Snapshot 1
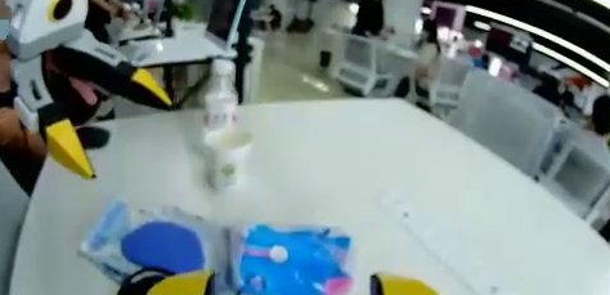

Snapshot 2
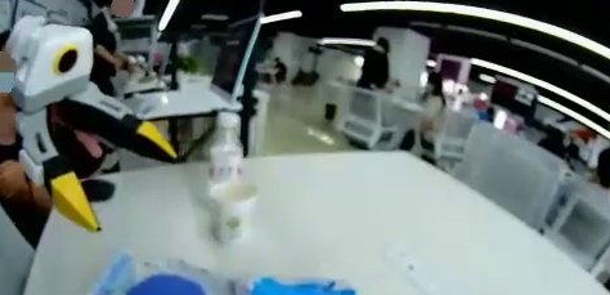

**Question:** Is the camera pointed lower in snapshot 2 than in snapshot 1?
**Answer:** no

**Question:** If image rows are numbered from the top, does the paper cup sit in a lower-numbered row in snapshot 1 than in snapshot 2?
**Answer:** yes

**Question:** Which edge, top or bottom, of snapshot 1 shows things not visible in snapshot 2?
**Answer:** bottom

